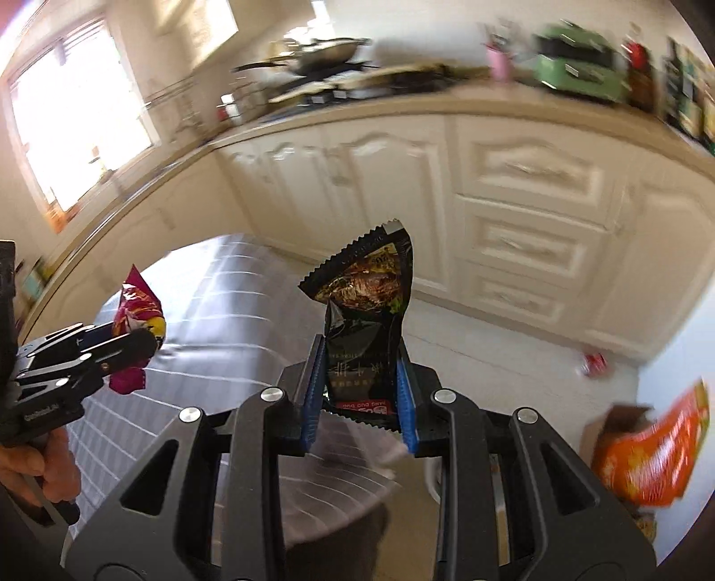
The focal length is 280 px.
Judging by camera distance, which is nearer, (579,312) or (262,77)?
(579,312)

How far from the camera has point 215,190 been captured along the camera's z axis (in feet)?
4.193

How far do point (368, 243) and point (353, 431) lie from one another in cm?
26.5

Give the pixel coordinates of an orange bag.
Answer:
[648, 456]

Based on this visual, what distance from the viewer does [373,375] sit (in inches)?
4.28

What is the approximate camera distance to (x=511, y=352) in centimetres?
85.2

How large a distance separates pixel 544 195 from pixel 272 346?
0.621 meters

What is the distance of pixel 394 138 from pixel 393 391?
68.1cm

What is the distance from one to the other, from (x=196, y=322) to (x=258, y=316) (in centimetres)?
9.3

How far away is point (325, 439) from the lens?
0.990ft

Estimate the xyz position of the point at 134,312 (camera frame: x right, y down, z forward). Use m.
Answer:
(-0.143, 0.023, 0.131)

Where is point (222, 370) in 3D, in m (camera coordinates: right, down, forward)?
(-0.130, 0.090, 0.229)

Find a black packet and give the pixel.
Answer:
[364,313]

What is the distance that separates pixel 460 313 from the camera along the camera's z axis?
40.66 inches

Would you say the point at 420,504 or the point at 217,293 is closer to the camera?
the point at 217,293

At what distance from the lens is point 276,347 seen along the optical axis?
0.254 meters

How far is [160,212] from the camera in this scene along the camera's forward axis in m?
1.068

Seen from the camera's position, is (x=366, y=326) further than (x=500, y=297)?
No

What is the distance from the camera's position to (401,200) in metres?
0.793
